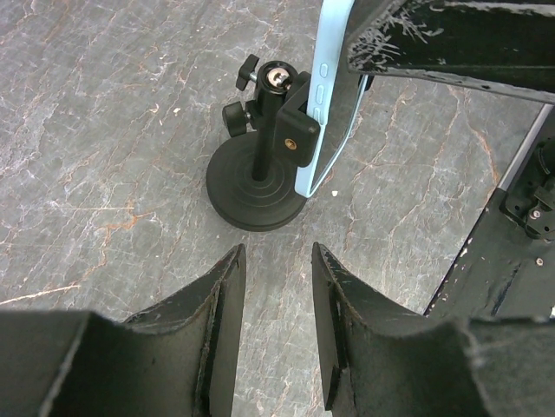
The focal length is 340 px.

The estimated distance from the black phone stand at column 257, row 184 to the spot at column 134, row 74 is 0.20 m.
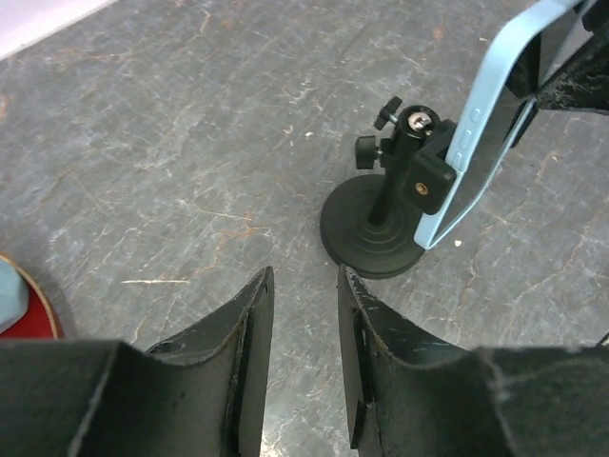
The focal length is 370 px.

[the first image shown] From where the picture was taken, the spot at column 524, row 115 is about 0.44 m away.
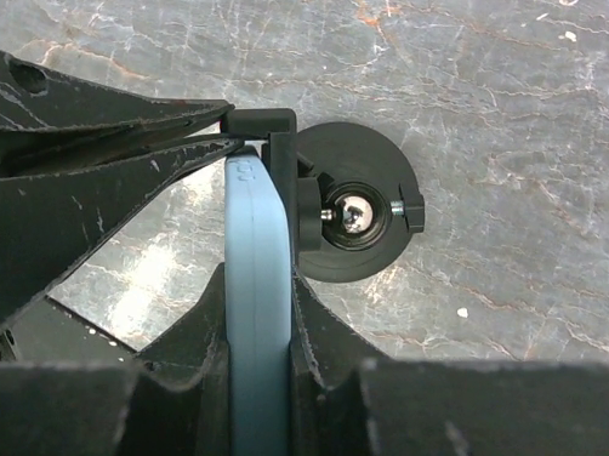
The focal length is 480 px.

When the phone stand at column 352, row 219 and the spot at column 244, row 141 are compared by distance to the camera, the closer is the spot at column 244, row 141.
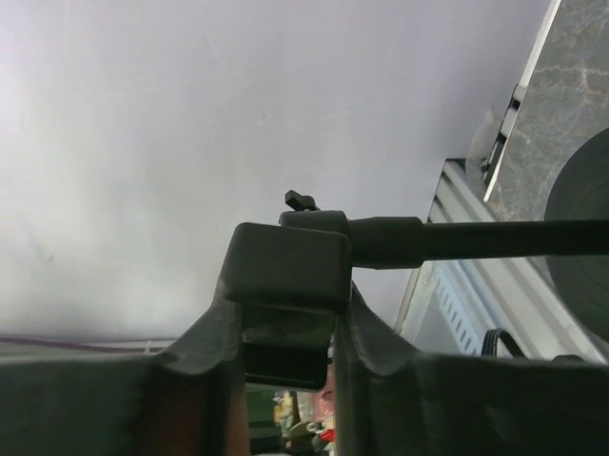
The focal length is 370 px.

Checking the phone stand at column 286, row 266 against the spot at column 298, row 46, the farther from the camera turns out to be the spot at column 298, row 46.
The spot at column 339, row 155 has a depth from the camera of 0.36 m.
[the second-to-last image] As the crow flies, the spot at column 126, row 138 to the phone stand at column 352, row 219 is 0.22 m.
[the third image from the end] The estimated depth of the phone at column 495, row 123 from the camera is 0.18 m.
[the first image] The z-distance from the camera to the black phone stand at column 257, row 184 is 0.35 m.
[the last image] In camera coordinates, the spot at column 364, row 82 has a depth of 0.32 m.
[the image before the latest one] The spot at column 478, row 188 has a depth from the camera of 0.34 m.
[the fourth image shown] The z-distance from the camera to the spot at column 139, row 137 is 0.34 m.
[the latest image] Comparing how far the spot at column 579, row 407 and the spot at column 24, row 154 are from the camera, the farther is the spot at column 24, row 154.
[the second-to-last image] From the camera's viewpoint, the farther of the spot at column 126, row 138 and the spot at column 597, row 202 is the spot at column 597, row 202.
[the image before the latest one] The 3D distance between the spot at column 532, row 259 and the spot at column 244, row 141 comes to 0.26 m.
